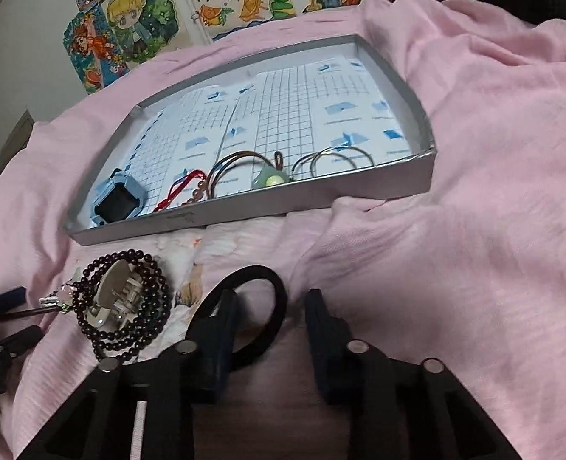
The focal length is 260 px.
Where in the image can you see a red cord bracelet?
(181, 187)

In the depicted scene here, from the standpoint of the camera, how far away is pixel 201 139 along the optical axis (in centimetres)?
25.3

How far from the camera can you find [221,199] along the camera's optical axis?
0.514 ft

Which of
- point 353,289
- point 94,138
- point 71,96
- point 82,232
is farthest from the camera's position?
point 71,96

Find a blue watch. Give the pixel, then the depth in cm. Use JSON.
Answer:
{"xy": [120, 197], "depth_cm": 20.3}

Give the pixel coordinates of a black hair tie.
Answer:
[266,284]

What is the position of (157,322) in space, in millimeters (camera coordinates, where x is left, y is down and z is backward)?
(79, 59, -145)

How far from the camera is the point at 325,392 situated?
0.216ft

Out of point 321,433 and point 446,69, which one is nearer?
point 321,433

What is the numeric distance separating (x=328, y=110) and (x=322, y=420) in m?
0.225

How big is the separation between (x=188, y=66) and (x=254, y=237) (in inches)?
14.05

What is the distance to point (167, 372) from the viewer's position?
0.062m

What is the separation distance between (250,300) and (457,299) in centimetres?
9.1

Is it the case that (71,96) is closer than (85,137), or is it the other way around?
(85,137)

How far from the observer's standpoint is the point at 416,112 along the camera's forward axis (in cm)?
14.9

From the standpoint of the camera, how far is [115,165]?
0.972 ft

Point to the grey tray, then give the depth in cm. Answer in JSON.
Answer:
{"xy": [423, 176], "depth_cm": 13.0}

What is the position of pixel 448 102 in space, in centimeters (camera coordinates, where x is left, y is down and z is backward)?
(-12.5, -9.5, -14.9)

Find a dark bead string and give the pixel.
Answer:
(130, 259)

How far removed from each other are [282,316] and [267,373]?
0.084 ft

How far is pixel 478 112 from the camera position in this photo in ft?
0.422

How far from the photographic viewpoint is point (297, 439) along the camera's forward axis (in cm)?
7.1
